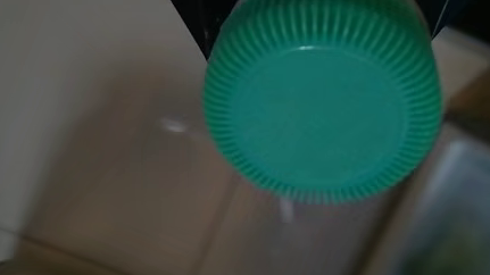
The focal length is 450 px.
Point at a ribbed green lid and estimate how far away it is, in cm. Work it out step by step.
Location: (322, 92)
Edges: (205, 83), (438, 83)
Apparent span = 438 - 205 = 233 px
Physical span ≈ 3.2 cm
Distance = focal length * physical span / apparent span = 450 * 3.2 / 233 = 6.2 cm
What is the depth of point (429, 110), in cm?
6.3
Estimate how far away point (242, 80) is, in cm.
6.2
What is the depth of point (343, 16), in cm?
5.8
